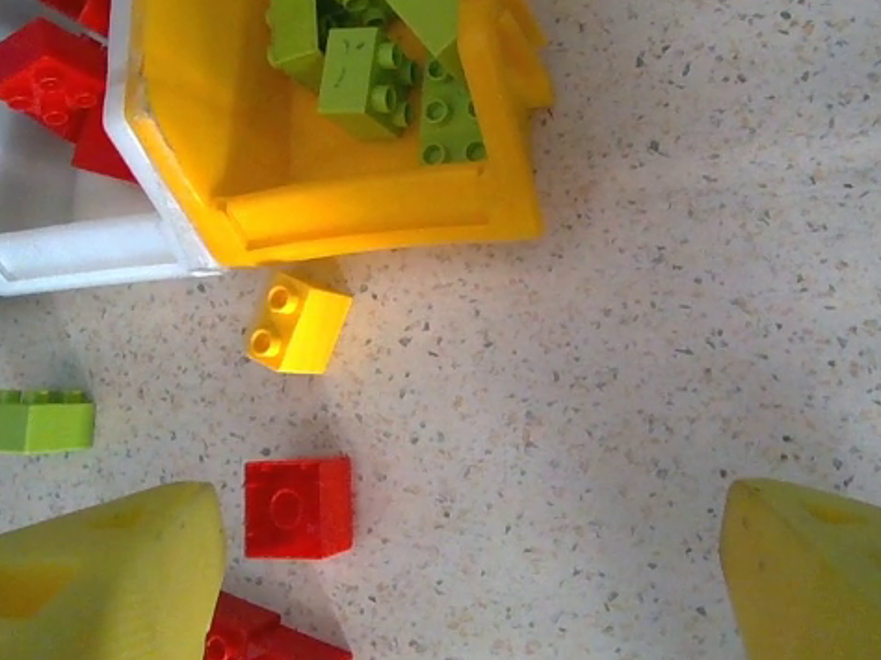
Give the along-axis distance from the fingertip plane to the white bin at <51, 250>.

About 7.2 in

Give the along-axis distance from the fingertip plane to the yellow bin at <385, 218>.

About 5.7 in

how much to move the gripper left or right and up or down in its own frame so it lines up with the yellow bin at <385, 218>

1.0 in to the left; 0.9 in down

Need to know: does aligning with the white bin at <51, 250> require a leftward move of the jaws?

Yes

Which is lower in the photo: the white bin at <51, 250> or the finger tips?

The finger tips

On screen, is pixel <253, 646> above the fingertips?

No

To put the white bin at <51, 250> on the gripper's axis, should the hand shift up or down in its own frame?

Down

